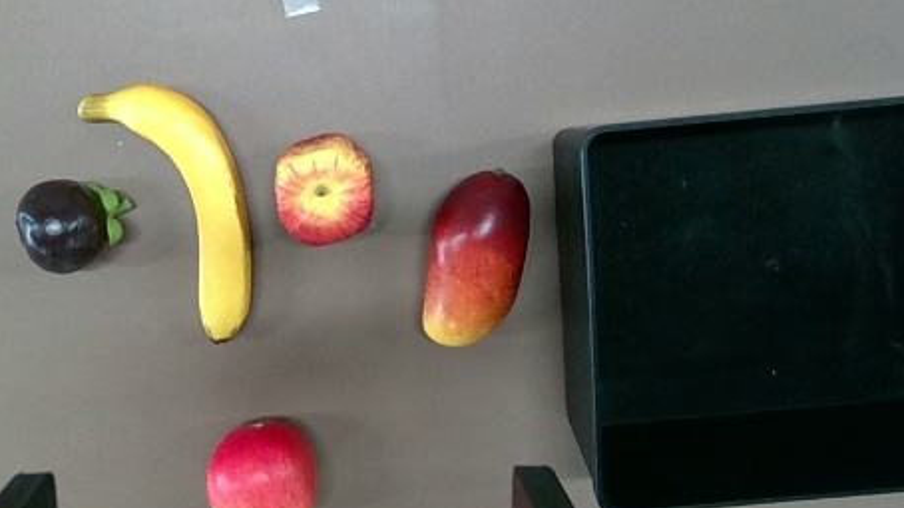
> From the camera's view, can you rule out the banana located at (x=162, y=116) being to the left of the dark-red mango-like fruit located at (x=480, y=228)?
No
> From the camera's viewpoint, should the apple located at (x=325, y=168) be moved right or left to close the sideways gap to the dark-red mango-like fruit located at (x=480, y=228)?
Right
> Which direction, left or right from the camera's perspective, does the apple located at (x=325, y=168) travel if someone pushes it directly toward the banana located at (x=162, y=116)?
Left
